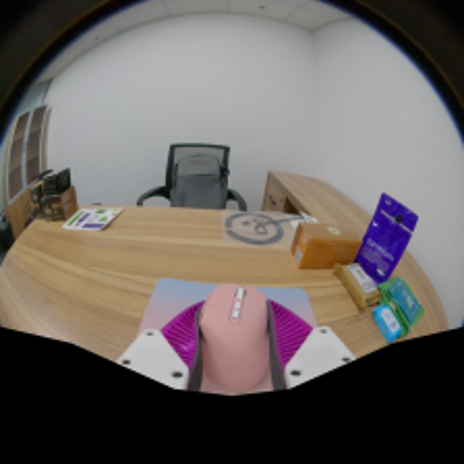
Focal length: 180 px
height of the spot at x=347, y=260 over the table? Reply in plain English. It's 2.3 cm up.
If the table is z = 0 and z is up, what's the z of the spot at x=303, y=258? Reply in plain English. It's 2.8 cm up.
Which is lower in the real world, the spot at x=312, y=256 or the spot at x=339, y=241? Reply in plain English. The spot at x=312, y=256 is lower.
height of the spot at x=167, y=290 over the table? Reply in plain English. It's 0.0 cm up.
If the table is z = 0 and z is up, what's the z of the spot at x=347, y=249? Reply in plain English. Its height is 5.3 cm.
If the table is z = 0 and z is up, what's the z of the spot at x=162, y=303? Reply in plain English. Its height is 0.0 cm.
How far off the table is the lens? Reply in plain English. The camera is at 23.3 cm.
